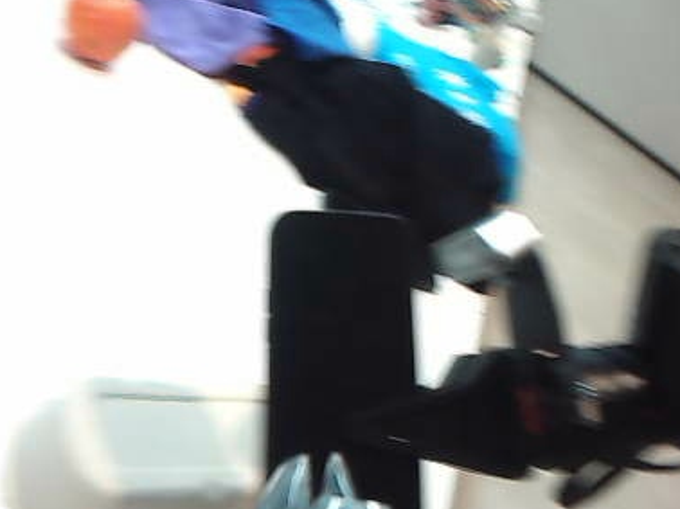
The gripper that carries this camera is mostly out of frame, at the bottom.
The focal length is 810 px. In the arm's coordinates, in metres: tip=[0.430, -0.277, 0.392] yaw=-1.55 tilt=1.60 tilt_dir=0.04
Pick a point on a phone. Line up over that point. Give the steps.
Phone: pixel (337, 326)
Where the gripper would land: below the picture
Error right in the picture ≈ 0.072 m
Error up in the picture ≈ 0.262 m
Picture right, in the arm's axes = (cos(yaw), sin(yaw)) = (cos(-1.55), sin(-1.55)) = (0.021, -1.000)
Picture up, in the arm's axes = (-sin(yaw), cos(yaw)) = (1.000, 0.021)
Move = error right · picture right + error up · picture up = 0.072 · (0.021, -1.000) + 0.262 · (1.000, 0.021) = (0.264, -0.066) m
New position = tip + move = (0.430, -0.277) + (0.264, -0.066) = (0.694, -0.343) m
Distance to move = √(0.264² + (-0.066)²) = 0.272 m
Lined up already (within 0.02 m)? 0.272 ≥ 0.02, so no
